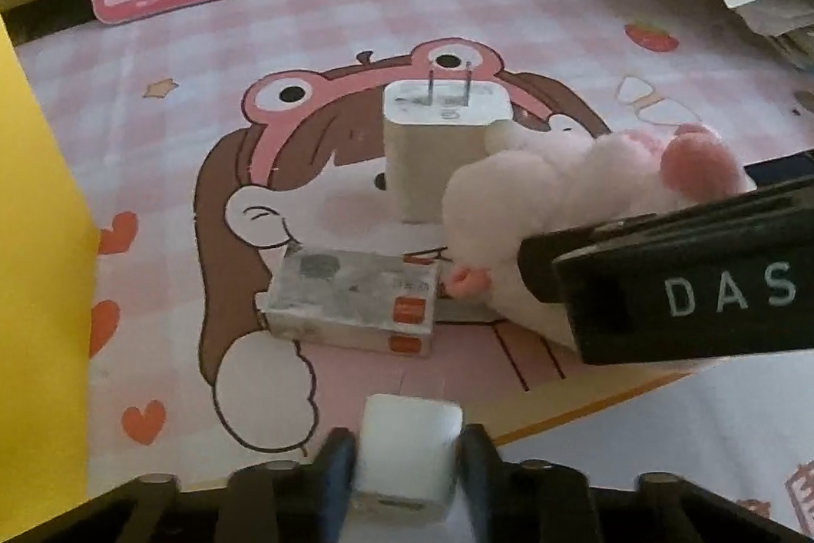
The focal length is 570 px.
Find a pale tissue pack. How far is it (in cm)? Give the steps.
Pixel: (327, 296)
Edges: (270, 288), (434, 308)
Size in pixels = sqrt((434 - 270)^2 + (308 - 288)^2) = 165 px
Physical size: about 5.5 cm
Distance from the camera = focal length * physical size / size in pixels = 570 * 5.5 / 165 = 19.0 cm
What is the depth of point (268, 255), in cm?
21.4
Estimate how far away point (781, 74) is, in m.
0.31
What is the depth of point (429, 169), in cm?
19.7
